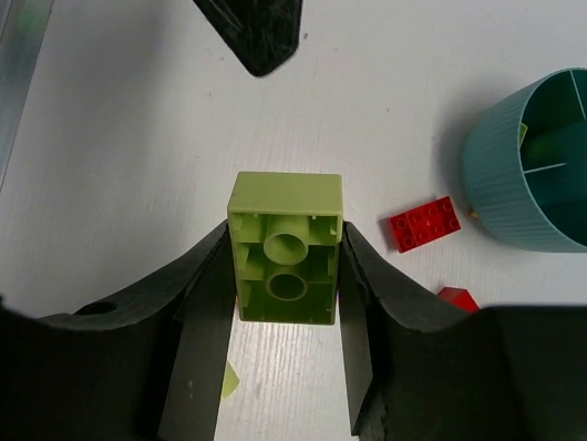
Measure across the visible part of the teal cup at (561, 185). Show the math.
Real span ≈ 14.6 cm
Edges: (561, 70), (561, 252)
Apparent span = 252 − 70 = 182 px
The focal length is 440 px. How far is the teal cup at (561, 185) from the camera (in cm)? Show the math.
Distance = focal length × real span / apparent span = 440 × 14.6 / 182 = 35.3 cm
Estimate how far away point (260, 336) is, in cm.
34.2
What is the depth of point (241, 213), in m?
0.117
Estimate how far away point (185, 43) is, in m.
0.366
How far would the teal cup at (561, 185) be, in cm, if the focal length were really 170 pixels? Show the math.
Distance = focal length × real span / apparent span = 170 × 14.6 / 182 = 13.6 cm
